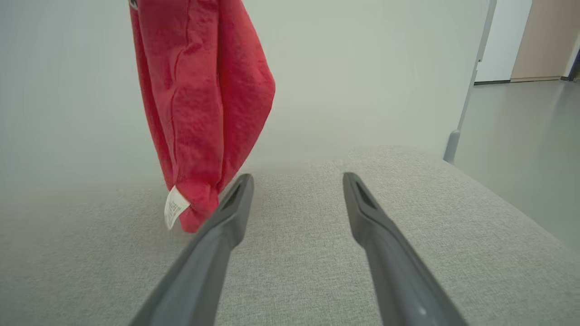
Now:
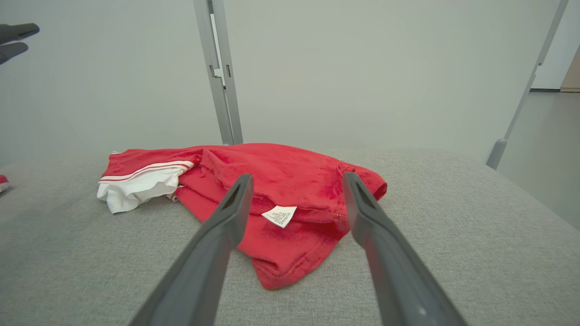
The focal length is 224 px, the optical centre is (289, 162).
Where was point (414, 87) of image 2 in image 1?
[371, 90]
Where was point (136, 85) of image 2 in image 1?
[101, 107]
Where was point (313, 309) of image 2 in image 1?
[275, 296]
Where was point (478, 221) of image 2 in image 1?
[420, 204]
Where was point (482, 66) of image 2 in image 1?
[429, 66]
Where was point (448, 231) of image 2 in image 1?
[394, 216]
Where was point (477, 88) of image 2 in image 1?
[427, 86]
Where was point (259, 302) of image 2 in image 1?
[226, 296]
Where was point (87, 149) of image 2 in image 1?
[53, 175]
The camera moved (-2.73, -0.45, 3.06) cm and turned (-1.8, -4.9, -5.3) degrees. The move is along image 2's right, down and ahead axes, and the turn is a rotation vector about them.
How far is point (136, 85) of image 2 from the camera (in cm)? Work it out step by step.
Match in image 1: (101, 107)
Lens distortion: too large to triangulate
Depth ≈ 71.6 cm
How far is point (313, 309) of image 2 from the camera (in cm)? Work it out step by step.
Match in image 1: (275, 296)
Lens distortion: small
Without the rotation = (275, 296) rotated by (1.8, 4.9, 5.3) degrees = (283, 285)
Shift in x = 283 - 313 = -30 px
Pixels from centre = 283 - 289 = -6 px
Depth = (focal length * move right - pixels from centre * move ahead) / shift = (224 * (-2.73) - (-6) * 3.06) / (-30) = (-611.52 - (-18.36)) / (-30) = -593.16 / (-30) = 19.8 cm
